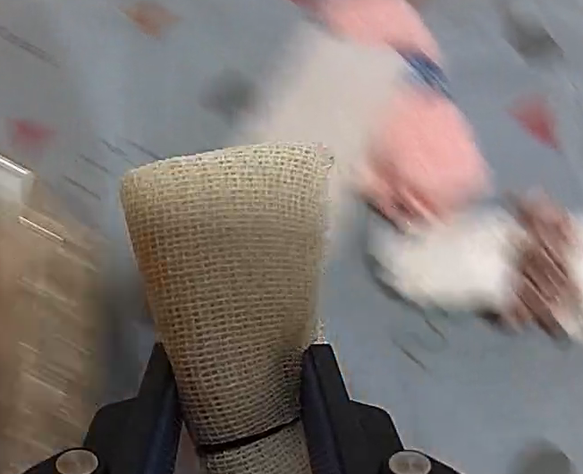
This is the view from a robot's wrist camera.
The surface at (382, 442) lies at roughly 9cm from the camera.
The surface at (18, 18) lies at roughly 34cm from the camera.
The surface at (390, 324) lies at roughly 24cm from the camera.
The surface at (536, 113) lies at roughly 27cm from the camera.
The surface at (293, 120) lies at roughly 24cm from the camera.
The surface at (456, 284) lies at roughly 22cm from the camera.
